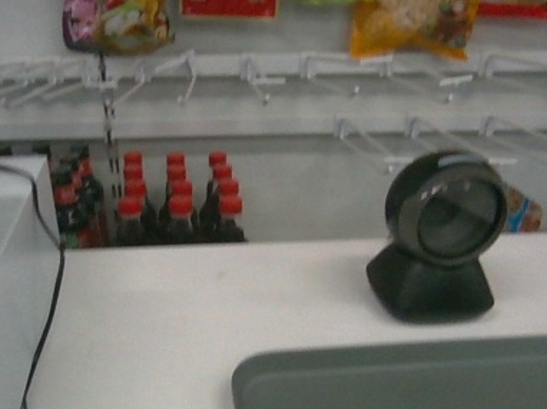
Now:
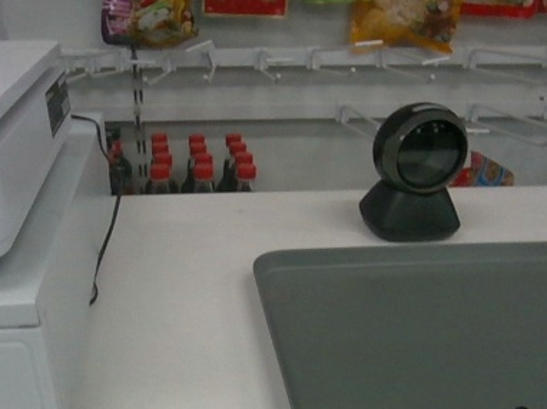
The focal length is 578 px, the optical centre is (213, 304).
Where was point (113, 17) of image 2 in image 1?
[76, 21]
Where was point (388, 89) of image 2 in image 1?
[394, 100]
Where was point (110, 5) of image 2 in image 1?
[72, 6]
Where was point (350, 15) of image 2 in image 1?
[350, 16]
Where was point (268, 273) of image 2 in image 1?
[251, 386]
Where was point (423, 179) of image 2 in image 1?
[448, 247]
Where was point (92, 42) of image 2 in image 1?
[53, 48]
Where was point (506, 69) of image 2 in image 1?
[526, 77]
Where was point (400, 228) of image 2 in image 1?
[419, 307]
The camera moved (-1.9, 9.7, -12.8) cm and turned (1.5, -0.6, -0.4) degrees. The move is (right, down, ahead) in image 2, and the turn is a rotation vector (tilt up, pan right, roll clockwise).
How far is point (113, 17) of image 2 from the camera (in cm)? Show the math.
In image 1: (76, 21)
Lens distortion: small
Corrected for the turn = (76, 21) rotated by (-1.5, 0.6, 0.4) degrees = (86, 39)
Shift in x = 86 - 113 = -27 px
Pixels from centre = 86 - 213 = -127 px
Depth = (focal length * move right - pixels from centre * move ahead) / shift = (578 * (-1.9) - (-127) * (-12.8)) / (-27) = (-1098.2 - 1625.6) / (-27) = -2723.8 / (-27) = 100.9 cm
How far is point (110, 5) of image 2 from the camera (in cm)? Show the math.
In image 1: (72, 6)
Lens distortion: small
Corrected for the turn = (72, 6) rotated by (-1.5, 0.6, 0.4) degrees = (82, 25)
Shift in x = 82 - 110 = -28 px
Pixels from centre = 82 - 213 = -131 px
Depth = (focal length * move right - pixels from centre * move ahead) / shift = (578 * (-1.9) - (-131) * (-12.8)) / (-28) = (-1098.2 - 1676.8) / (-28) = -2775 / (-28) = 99.1 cm
